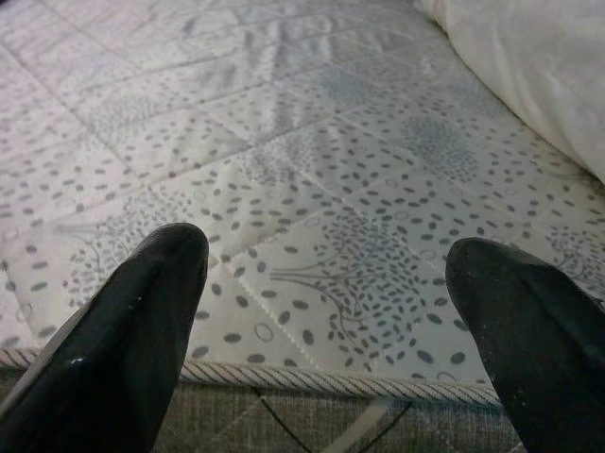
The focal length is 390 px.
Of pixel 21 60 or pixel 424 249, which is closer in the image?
pixel 424 249

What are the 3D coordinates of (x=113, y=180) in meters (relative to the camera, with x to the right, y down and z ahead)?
(-0.144, -0.034, 0.286)

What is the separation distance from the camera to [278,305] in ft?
0.695

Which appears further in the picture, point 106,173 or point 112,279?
point 106,173

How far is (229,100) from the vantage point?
0.392 metres

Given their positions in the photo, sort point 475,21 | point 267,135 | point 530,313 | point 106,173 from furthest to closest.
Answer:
point 475,21, point 267,135, point 106,173, point 530,313

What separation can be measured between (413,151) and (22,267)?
0.300 m

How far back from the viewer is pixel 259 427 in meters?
0.181

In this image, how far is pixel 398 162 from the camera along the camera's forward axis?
0.324m

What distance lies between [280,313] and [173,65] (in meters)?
0.372

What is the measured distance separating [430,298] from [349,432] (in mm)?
86

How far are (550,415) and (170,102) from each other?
1.303ft

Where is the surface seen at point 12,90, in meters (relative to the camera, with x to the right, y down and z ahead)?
(-0.299, -0.139, 0.388)

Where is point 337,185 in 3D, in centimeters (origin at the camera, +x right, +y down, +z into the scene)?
(2.4, -3.1, 29.4)

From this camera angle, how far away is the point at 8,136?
0.325 metres

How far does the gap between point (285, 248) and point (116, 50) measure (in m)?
0.406

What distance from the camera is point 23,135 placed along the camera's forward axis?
0.328 meters

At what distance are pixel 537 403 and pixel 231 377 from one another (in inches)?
5.59

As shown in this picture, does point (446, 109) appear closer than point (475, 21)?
Yes

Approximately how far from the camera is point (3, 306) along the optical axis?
0.203 m

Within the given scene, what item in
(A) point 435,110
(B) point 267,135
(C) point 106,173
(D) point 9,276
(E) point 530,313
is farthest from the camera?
(A) point 435,110

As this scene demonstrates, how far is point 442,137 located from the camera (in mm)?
363

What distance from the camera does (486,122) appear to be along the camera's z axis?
0.398m
